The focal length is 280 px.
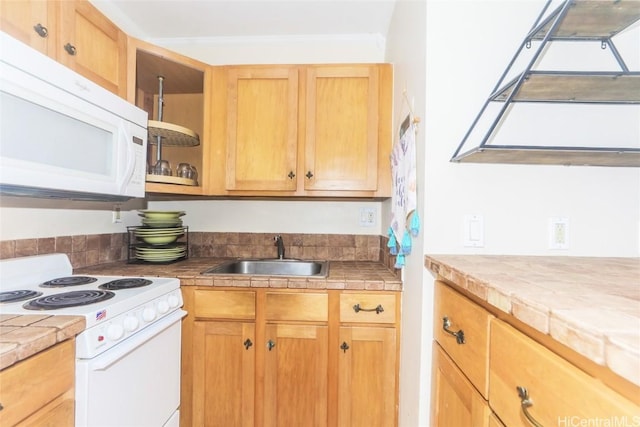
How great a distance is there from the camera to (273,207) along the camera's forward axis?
6.69 feet

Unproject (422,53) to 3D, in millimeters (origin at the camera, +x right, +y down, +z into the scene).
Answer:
(395, -617, 1080)

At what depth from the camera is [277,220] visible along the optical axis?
2.04 m

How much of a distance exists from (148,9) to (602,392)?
8.24 feet

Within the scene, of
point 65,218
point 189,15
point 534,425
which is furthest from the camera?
point 189,15

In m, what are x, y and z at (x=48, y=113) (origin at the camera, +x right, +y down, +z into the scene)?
(-0.93, -0.34, 0.96)

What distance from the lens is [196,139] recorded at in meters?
1.77

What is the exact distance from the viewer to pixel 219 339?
4.68 feet

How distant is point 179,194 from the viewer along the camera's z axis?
1730 mm

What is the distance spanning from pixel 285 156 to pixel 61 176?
103 centimetres

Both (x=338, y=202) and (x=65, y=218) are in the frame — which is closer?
(x=65, y=218)

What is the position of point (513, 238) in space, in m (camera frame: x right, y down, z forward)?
(0.70, 0.09, 1.01)

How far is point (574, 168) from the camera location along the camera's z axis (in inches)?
39.2

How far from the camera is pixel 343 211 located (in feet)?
6.58

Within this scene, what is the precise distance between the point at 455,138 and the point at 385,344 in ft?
3.32

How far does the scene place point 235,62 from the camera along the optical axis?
6.72ft

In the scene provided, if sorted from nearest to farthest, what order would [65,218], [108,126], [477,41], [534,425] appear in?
[534,425]
[477,41]
[108,126]
[65,218]

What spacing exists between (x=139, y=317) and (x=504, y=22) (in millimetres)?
1754

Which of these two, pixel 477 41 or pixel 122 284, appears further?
pixel 122 284

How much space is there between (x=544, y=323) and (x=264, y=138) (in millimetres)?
1579

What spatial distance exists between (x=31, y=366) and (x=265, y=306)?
2.74 feet

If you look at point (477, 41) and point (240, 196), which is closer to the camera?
point (477, 41)

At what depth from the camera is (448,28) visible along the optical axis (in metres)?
1.02
